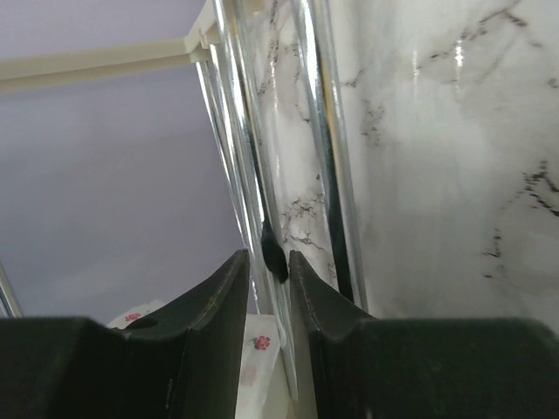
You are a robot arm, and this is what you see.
depth at pixel column 83, row 256 = 11.7 inches
pixel column 48, row 17 behind pixel column 387, row 171 (depth) = 5.8 inches
deeper object, pixel column 389, row 375 vs pixel column 469, row 15 = pixel column 469, row 15
pixel column 194, row 241 compared to pixel column 358, row 332, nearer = pixel column 358, row 332
